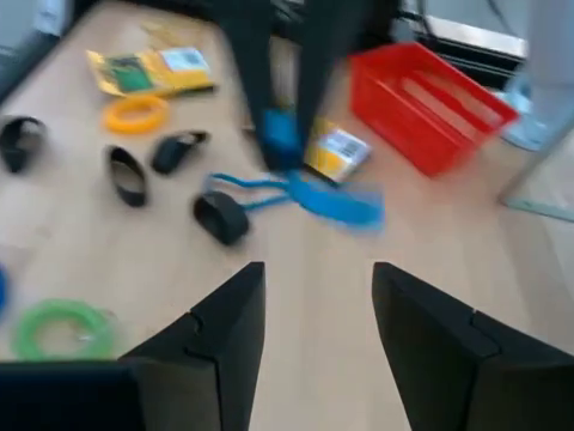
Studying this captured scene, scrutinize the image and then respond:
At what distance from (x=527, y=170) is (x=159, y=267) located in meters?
0.331

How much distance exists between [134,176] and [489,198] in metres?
0.336

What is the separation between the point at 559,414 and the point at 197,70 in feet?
1.395

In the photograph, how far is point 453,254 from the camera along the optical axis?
334mm

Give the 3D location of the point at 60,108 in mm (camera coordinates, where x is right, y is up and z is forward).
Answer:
(-207, 98, 352)

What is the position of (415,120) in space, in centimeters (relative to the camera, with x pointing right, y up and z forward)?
(12.2, 9.0, 36.7)

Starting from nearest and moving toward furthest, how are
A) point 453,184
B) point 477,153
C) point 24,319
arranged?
point 24,319, point 453,184, point 477,153

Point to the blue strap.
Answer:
(318, 196)

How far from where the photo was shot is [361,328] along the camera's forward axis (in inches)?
10.80

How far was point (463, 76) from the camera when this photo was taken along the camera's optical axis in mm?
419

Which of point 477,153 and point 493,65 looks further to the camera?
point 493,65

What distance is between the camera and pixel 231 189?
0.329 metres

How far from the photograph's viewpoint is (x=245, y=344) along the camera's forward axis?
0.250ft

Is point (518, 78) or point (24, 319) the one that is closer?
point (24, 319)

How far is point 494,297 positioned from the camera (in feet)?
1.028

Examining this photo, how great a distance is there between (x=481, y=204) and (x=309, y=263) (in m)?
0.198

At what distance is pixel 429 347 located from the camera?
74mm

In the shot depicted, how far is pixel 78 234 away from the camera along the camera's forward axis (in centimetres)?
27.7
